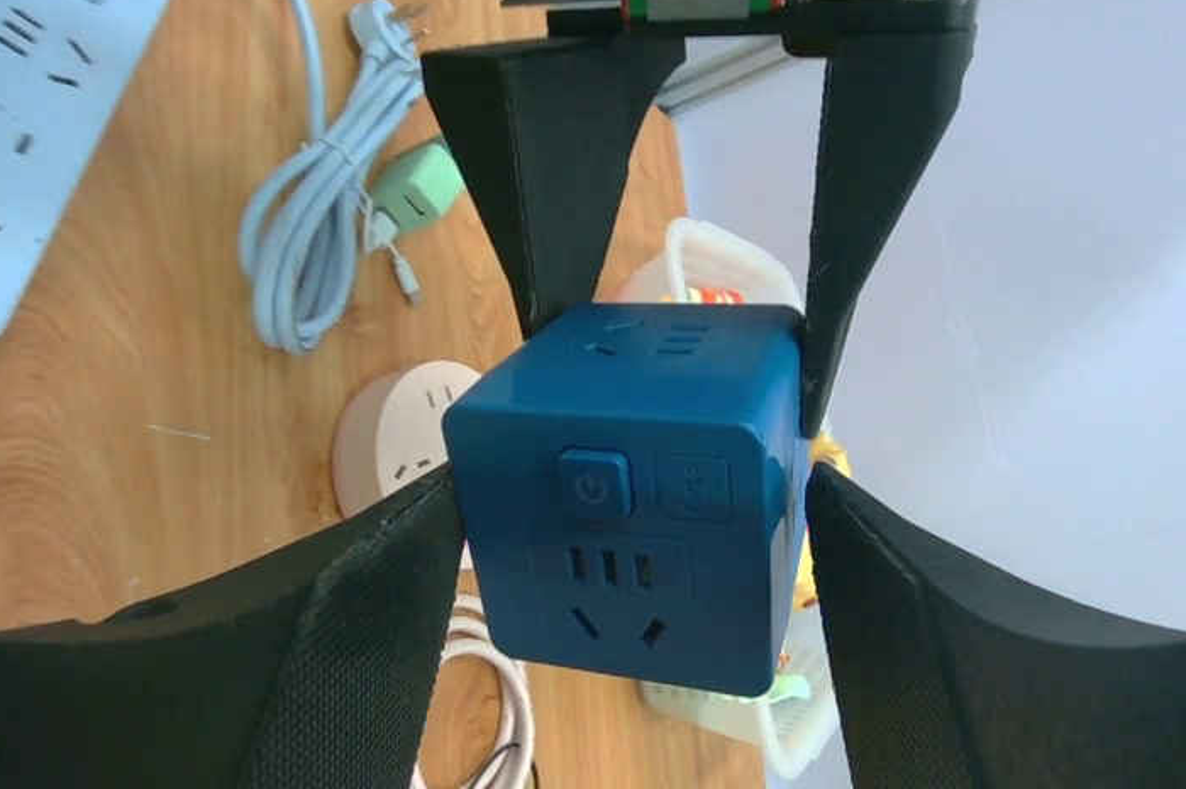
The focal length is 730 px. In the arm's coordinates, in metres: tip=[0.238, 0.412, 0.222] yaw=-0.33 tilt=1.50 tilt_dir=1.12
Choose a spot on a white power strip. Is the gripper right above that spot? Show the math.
White power strip: at (49, 31)
Where the gripper would land: (85, 596)
Gap right in the image ≈ -0.090 m
Gap up in the image ≈ 0.154 m
Image right, in the arm's axes = (cos(yaw), sin(yaw)) = (cos(-0.33), sin(-0.33)) = (0.946, -0.324)
Image up, in the arm's axes = (-sin(yaw), cos(yaw)) = (0.324, 0.946)
Move = gap right × image right + gap up × image up = -0.090 × (0.946, -0.324) + 0.154 × (0.324, 0.946) = (-0.035, 0.175) m
Goal = tip + move = (0.238, 0.412) + (-0.035, 0.175) = (0.203, 0.587) m
Length of the move = √((-0.035)² + 0.175²) = 0.178 m
Lined up (within 0.02 m)? 0.178 ≥ 0.02, so no
